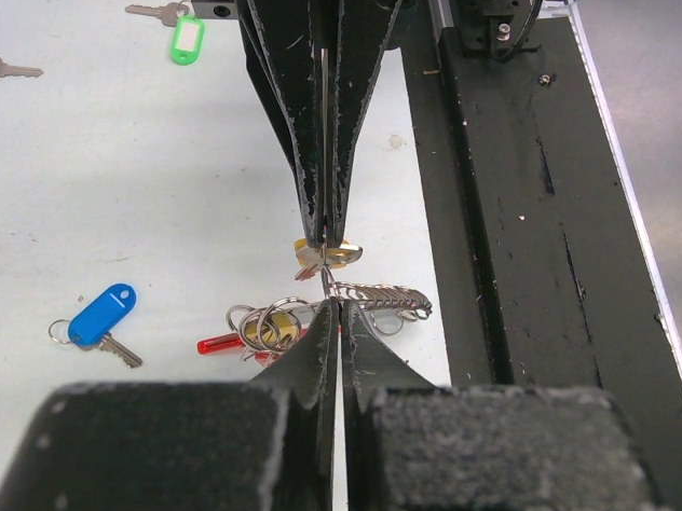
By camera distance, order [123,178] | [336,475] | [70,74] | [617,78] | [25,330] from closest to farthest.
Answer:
[336,475] → [25,330] → [123,178] → [70,74] → [617,78]

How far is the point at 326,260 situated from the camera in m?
0.15

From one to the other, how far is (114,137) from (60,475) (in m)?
0.35

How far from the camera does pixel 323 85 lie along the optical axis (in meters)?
0.12

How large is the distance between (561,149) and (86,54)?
0.40m

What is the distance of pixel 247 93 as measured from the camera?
0.34 m

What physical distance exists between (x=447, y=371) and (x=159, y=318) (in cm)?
19.9

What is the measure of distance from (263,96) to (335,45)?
50mm

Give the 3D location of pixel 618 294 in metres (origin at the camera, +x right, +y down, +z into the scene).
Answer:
(0.202, 0.029, 0.301)

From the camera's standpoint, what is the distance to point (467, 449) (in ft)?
0.10

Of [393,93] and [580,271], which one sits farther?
[393,93]

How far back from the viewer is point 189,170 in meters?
0.32

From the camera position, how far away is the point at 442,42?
0.37 meters

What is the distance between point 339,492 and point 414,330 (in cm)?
20.7

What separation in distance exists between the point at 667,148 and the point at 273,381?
1.327 ft

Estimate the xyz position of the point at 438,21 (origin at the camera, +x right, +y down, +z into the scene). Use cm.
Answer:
(8.9, -21.3, 38.1)

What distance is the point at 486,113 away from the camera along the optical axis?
345 millimetres

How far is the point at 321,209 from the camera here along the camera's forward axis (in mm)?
137

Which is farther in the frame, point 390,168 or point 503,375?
point 390,168

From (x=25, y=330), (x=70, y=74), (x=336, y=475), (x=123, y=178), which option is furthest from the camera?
(x=70, y=74)

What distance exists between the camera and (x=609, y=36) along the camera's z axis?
37.6cm

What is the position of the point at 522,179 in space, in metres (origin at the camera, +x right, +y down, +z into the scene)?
(0.143, -0.060, 0.328)

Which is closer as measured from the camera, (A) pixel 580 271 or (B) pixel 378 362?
(B) pixel 378 362
